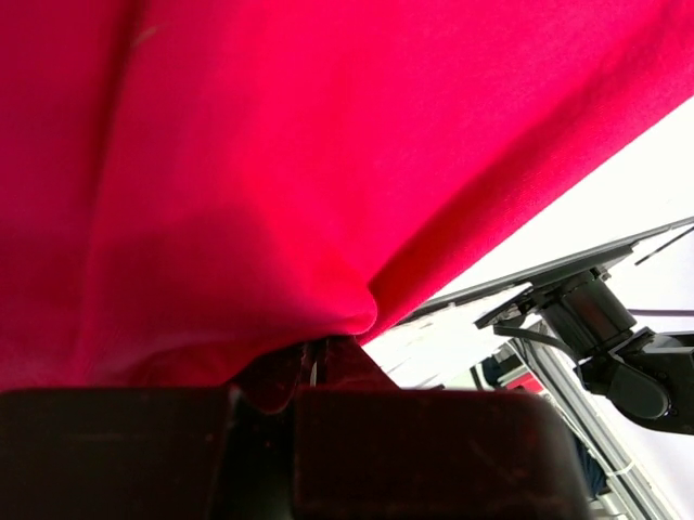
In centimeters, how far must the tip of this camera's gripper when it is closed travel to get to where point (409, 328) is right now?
11.8

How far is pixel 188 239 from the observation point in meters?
0.090

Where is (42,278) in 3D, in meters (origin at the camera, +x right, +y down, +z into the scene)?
(-0.058, 0.003, 0.083)

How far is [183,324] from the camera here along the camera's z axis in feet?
0.364

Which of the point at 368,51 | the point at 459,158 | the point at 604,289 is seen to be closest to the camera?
the point at 368,51

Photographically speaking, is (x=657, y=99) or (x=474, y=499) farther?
(x=657, y=99)

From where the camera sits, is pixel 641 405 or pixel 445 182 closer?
pixel 445 182

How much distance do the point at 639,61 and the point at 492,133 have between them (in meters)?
0.044

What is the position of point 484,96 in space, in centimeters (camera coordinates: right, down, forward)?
(3.5, -4.1, 10.3)

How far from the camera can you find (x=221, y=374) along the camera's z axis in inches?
4.56

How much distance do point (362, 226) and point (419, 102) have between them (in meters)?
0.039

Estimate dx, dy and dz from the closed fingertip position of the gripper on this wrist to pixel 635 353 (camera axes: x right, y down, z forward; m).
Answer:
(0.243, 0.055, 0.187)

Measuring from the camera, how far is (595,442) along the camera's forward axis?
2.104 ft

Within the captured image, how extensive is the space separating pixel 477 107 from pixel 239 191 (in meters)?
0.063

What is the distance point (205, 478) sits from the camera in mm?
34

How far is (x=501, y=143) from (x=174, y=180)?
0.094 meters

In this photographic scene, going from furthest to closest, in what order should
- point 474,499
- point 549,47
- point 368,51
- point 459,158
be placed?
point 459,158, point 549,47, point 368,51, point 474,499

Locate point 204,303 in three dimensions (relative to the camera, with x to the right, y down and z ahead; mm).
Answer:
(-34, 10, 107)

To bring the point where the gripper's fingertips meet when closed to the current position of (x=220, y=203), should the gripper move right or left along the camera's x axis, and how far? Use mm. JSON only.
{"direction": "left", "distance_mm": 18}

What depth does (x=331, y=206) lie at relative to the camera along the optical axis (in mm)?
105

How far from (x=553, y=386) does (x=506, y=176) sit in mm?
654

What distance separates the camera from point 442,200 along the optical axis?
134 millimetres

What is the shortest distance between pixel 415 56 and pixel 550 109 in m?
0.061

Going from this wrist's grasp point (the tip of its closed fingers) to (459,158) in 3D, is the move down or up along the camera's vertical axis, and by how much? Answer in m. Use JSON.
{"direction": "up", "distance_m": 0.047}

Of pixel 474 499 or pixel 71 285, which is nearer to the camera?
pixel 474 499

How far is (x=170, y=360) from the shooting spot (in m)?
0.117

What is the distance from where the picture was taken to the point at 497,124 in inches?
4.54
